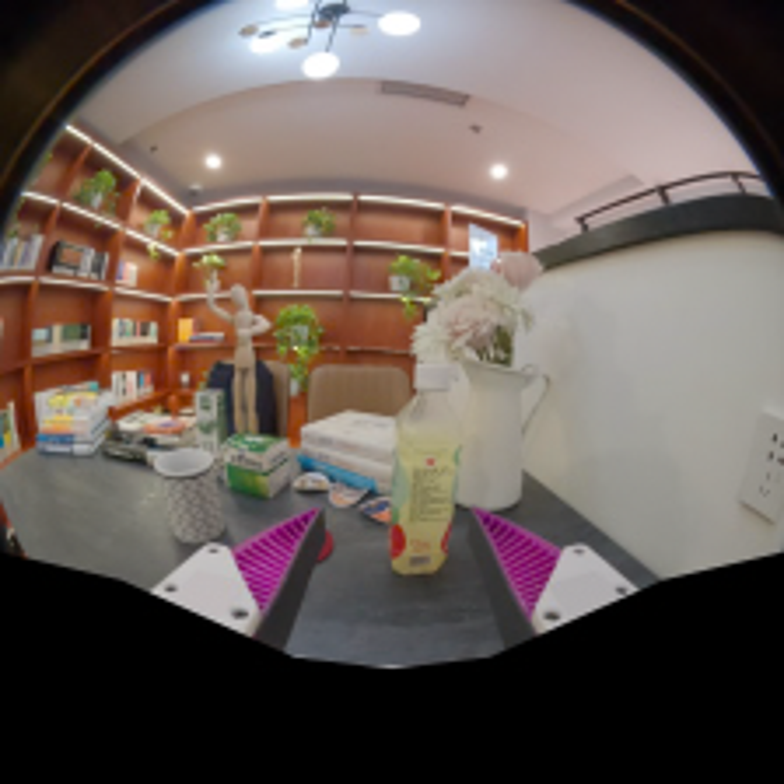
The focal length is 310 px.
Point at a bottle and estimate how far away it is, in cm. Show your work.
Location: (428, 428)
Edges: (397, 467), (457, 471)
Size in the image = sqrt((457 - 397)^2 + (471 - 467)^2) = 60 px
Physical size ≈ 5.1 cm
Depth = focal length * physical size / size in the image = 310 * 5.1 / 60 = 26.4 cm
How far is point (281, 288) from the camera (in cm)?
233.1
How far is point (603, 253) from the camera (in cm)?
33.0
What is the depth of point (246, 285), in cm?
234.9
